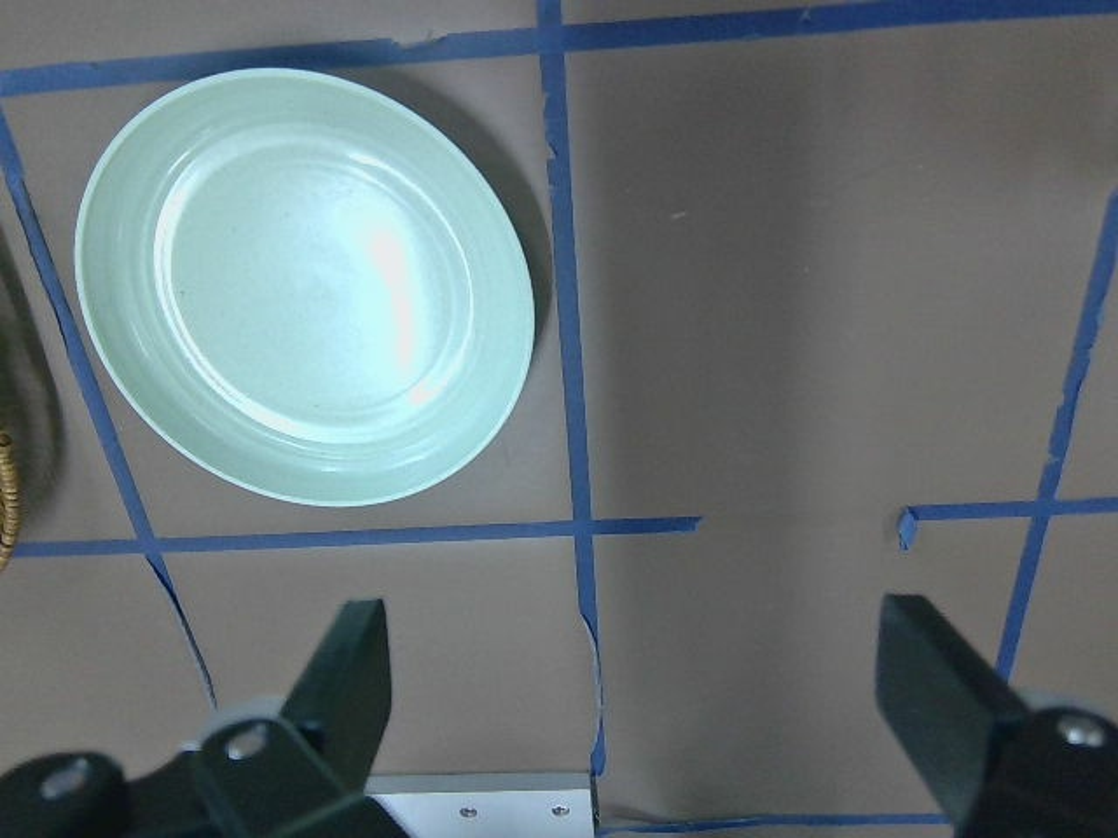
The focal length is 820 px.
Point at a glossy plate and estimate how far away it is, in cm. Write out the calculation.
Location: (304, 287)
Edges: (134, 118), (473, 456)
Span in the image = sqrt((473 - 134)^2 + (456 - 118)^2) = 479 px
Real span ≈ 19.3 cm
Depth = focal length * real span / span in the image = 820 * 19.3 / 479 = 33.0 cm
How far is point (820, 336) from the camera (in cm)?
37.6
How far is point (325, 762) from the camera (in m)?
0.11
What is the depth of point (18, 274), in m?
0.37
